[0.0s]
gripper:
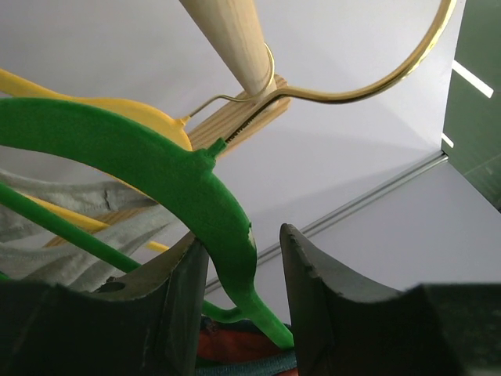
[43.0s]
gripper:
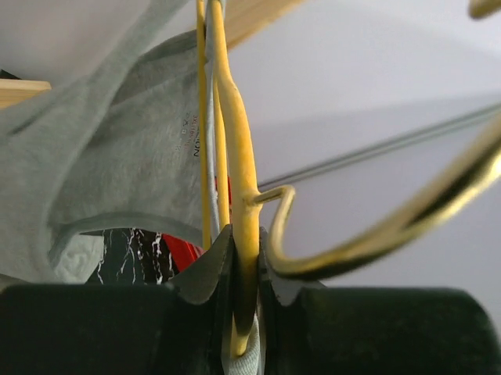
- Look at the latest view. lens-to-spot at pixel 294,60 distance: 56.9 cm
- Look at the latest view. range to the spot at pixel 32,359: 2.9 cm
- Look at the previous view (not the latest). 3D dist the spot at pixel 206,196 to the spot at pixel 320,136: 57.5 cm
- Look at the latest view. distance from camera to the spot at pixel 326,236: 94.3 cm
